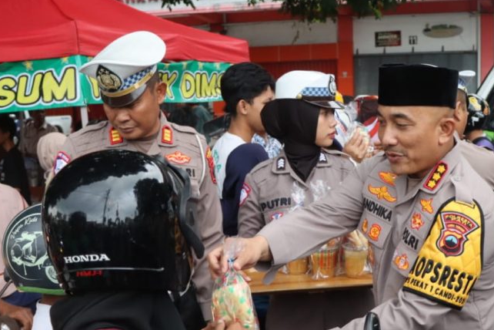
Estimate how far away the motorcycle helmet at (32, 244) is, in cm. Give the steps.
Opposite edges: (31, 205), (54, 296)
Real span ~ 28.9 cm
Span in pixels = sqrt((54 - 31)**2 + (296 - 205)**2) = 94 px
Focal length ~ 710 px
Depth = focal length * real span / span in pixels = 710 * 28.9 / 94 = 218.3 cm
